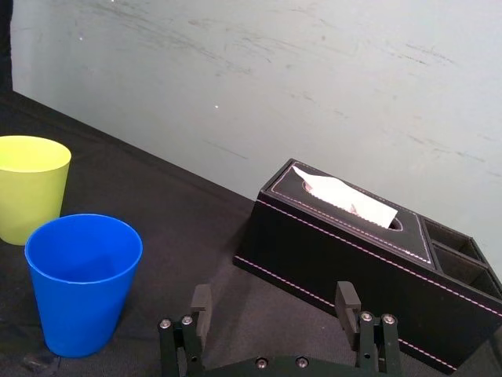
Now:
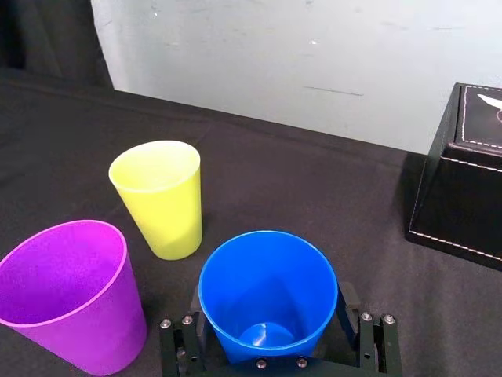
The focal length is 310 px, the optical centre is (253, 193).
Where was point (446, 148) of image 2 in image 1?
[260, 193]
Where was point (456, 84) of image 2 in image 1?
[291, 159]
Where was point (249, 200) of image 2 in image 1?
[114, 212]
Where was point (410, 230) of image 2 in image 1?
[235, 255]
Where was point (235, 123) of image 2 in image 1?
[125, 150]
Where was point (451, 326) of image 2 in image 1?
[241, 324]
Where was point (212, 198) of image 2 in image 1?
[79, 203]
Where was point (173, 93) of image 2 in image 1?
[79, 113]
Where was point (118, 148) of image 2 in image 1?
out of view
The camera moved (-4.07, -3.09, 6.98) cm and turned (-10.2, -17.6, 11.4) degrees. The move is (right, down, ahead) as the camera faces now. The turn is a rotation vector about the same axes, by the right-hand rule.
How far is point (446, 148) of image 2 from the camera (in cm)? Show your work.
In image 1: (260, 193)
Lens distortion: small
Corrected for the turn = (260, 193) rotated by (10.2, 17.6, -11.4) degrees = (354, 124)
Disparity in x = 354 - 446 = -92 px
Pixels from centre = 354 - 253 = 101 px
Depth = (focal length · move right - pixels from centre · move ahead) / disparity = (310 · (-4.07) - 101 · 6.98) / (-92) = (-1261.7 - 704.98) / (-92) = -1966.68 / (-92) = 21.4 cm
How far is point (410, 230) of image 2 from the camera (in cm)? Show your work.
In image 1: (235, 255)
Lens distortion: small
Corrected for the turn = (235, 255) rotated by (10.2, 17.6, -11.4) degrees = (338, 193)
Disparity in x = 338 - 410 = -72 px
Pixels from centre = 338 - 253 = 85 px
Depth = (focal length · move right - pixels from centre · move ahead) / disparity = (310 · (-4.07) - 85 · 6.98) / (-72) = (-1261.7 - 593.3) / (-72) = -1855 / (-72) = 25.8 cm
